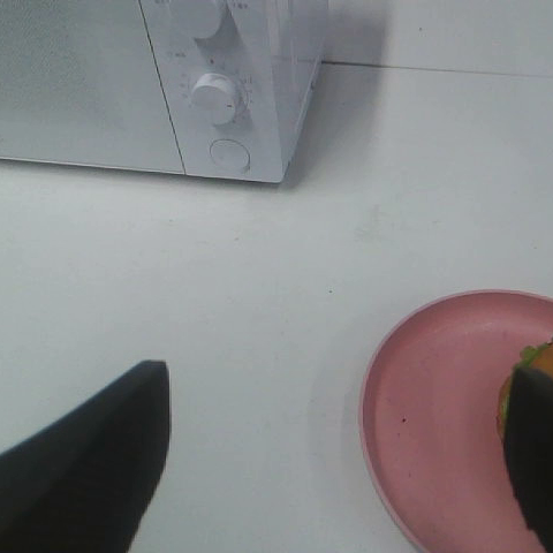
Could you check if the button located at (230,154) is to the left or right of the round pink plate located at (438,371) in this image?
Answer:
left
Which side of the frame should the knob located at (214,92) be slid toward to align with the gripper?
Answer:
right
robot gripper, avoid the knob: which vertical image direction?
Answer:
down
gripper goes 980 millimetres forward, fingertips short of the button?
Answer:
no
